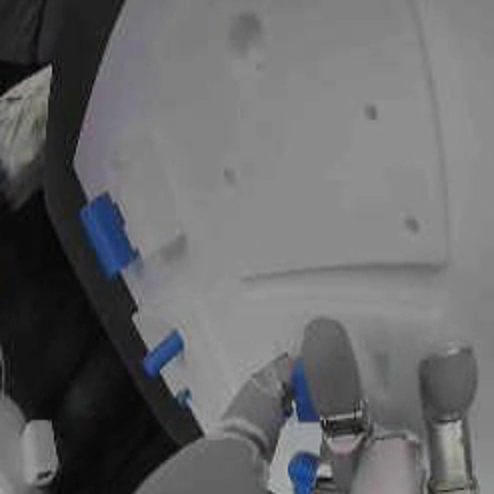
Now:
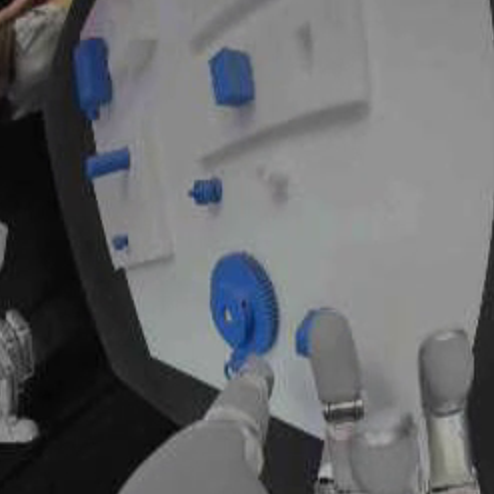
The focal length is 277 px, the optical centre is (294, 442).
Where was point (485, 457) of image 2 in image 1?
out of view
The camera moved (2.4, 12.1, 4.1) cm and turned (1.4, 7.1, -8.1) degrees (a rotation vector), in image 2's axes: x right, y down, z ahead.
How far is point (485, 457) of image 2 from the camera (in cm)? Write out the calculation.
Match in image 1: out of view, so can't triangulate
Depth ~ 14.0 cm
